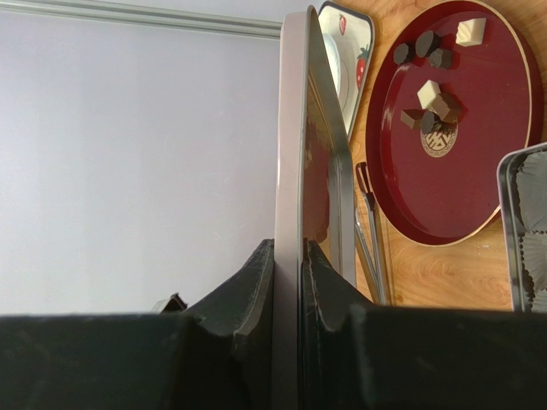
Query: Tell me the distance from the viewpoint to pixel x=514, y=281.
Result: Its depth is about 31.7 cm.
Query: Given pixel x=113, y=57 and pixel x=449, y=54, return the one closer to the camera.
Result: Pixel x=449, y=54 sits closer.
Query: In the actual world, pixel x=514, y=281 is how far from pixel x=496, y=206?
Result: ~10.0 cm
